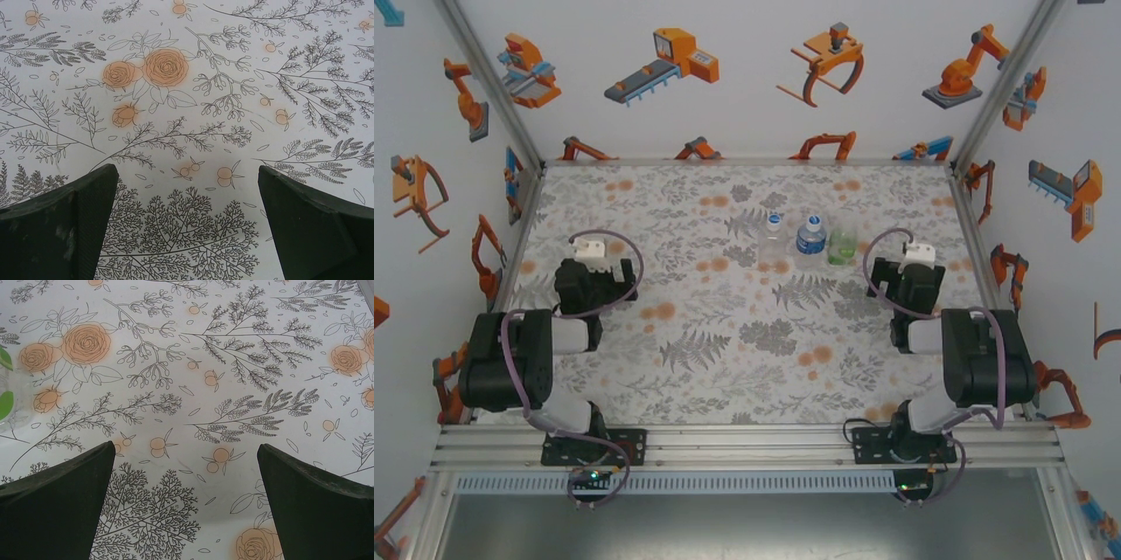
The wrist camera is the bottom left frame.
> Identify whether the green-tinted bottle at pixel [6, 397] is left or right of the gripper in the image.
Left.
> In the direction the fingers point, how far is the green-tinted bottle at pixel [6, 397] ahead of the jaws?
2.1 cm.
